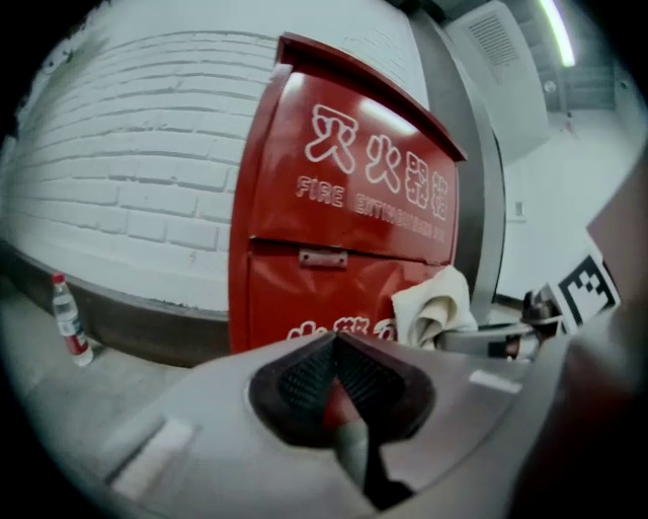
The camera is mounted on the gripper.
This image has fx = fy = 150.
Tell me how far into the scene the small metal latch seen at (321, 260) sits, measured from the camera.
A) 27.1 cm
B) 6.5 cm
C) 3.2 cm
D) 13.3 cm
D) 13.3 cm

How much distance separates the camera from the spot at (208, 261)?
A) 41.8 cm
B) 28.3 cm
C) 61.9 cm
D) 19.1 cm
B) 28.3 cm

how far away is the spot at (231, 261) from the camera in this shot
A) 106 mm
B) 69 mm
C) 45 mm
A) 106 mm

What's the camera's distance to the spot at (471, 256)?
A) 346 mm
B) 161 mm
A) 346 mm

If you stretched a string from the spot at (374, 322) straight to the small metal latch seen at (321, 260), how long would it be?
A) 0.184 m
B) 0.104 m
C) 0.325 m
B) 0.104 m

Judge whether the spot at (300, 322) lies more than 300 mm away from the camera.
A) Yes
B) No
B) No

